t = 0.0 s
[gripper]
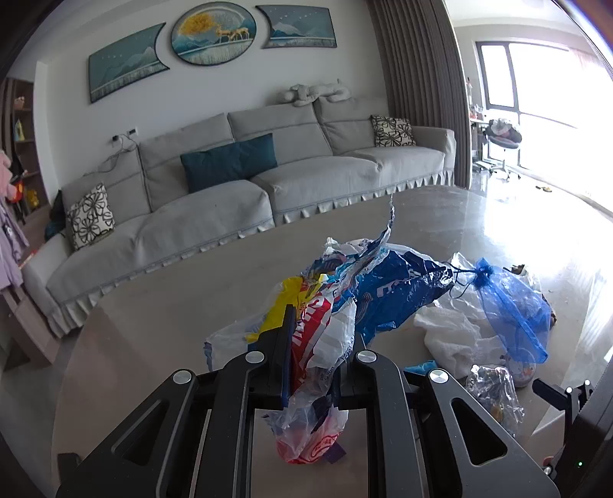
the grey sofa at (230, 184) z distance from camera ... 1.318 m.
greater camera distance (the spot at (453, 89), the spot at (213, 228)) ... The spot at (453, 89).
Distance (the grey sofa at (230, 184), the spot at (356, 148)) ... 1.077 m.
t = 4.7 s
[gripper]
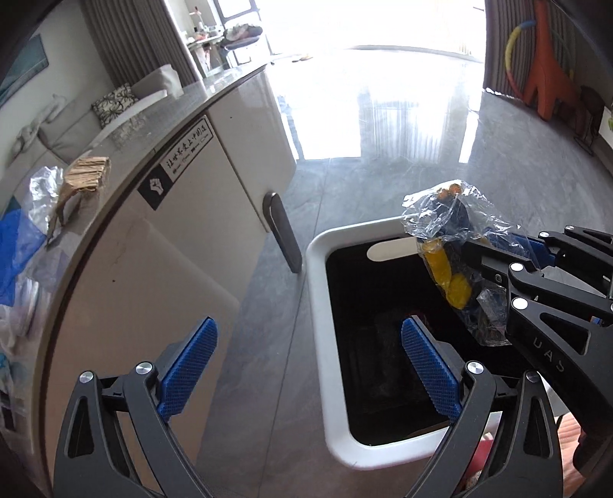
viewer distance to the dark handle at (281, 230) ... 0.412 m.
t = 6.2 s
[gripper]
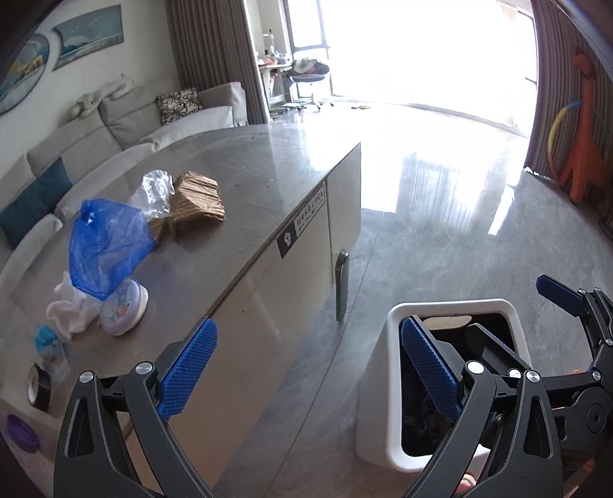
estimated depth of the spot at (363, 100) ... 2.901 m.
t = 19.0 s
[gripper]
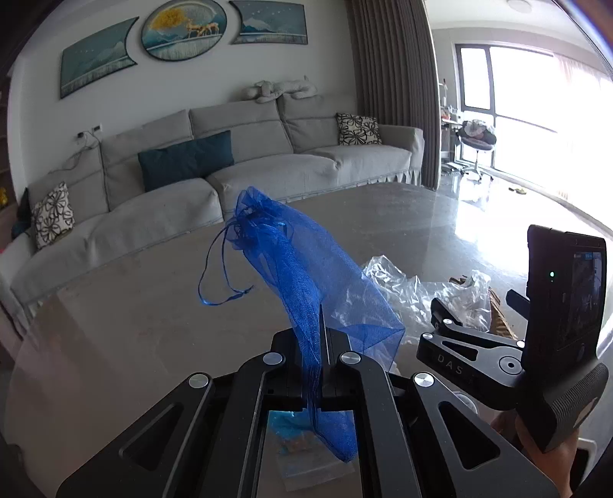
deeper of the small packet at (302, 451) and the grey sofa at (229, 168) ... The grey sofa.
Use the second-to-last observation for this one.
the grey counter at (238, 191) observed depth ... 0.276 m.
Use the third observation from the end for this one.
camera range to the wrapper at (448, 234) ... 0.120 m.
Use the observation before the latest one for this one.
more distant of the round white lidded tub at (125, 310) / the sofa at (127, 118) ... The sofa.
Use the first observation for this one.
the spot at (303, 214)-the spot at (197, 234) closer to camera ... The spot at (197, 234).
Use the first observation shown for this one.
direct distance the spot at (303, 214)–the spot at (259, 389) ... 1.218 m.
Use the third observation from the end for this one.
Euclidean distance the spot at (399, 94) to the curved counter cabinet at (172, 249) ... 1.404 m.
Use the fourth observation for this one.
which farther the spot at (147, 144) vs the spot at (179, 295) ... The spot at (147, 144).
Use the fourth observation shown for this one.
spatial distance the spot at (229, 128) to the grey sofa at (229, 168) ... 0.462 m.
